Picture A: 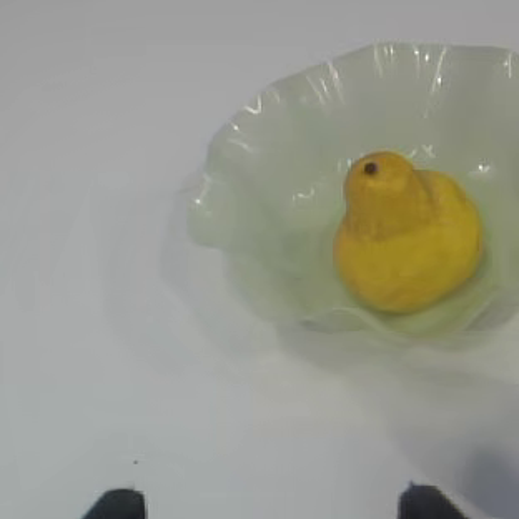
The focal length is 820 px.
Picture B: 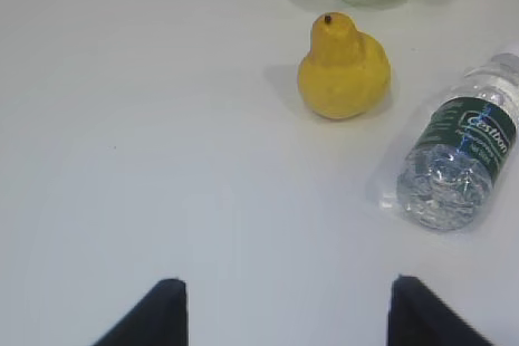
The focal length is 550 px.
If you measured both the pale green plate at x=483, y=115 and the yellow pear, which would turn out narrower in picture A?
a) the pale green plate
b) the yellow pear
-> b
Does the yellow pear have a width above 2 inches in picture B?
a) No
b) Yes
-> b
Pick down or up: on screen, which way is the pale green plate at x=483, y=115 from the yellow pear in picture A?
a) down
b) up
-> b
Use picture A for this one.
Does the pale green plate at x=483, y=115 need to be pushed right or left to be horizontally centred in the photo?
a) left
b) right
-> a
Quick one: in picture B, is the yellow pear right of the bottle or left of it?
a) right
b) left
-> b
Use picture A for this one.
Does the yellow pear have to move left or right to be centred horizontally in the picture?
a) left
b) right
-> a
